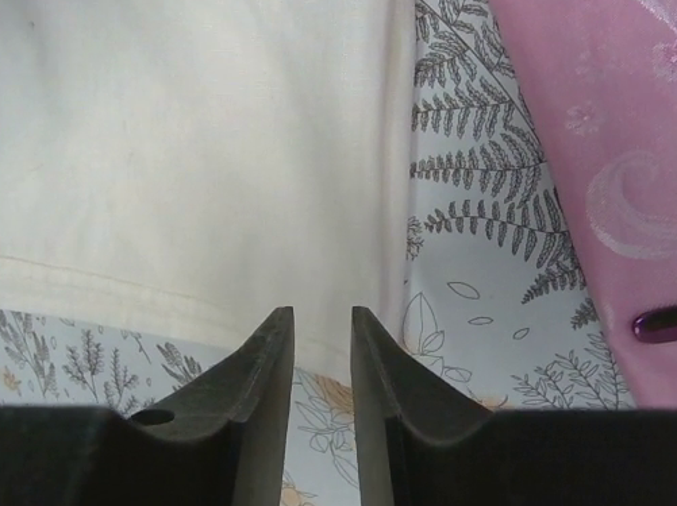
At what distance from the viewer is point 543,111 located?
17.3cm

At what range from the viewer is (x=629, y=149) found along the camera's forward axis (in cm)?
16.6

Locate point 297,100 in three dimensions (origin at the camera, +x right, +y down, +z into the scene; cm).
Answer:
(-1.6, -6.0, 21.0)

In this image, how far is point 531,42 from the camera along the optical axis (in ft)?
0.56

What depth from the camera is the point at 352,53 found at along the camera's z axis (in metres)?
0.20

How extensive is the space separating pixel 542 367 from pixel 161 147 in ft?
0.59

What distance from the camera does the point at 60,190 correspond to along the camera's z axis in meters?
0.26

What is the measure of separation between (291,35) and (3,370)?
10.05 inches

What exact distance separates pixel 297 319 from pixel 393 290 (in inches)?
1.79

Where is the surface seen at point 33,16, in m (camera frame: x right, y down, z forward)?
(-0.142, -0.110, 0.240)

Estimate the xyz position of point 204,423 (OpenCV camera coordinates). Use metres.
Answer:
(-0.018, 0.023, 0.071)

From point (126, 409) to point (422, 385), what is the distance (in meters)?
0.23

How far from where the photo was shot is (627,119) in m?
0.17

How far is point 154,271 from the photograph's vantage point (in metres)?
0.25

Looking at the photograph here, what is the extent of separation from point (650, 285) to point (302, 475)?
0.549 feet

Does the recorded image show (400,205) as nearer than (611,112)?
No

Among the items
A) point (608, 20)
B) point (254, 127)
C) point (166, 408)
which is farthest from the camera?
point (254, 127)

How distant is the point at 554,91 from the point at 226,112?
12.6 centimetres

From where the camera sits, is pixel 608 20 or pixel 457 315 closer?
pixel 608 20

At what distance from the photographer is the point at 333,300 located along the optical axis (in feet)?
0.73

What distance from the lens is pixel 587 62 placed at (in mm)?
164

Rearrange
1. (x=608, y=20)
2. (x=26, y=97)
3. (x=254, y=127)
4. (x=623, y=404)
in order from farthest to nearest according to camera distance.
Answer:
(x=26, y=97) > (x=254, y=127) > (x=623, y=404) > (x=608, y=20)
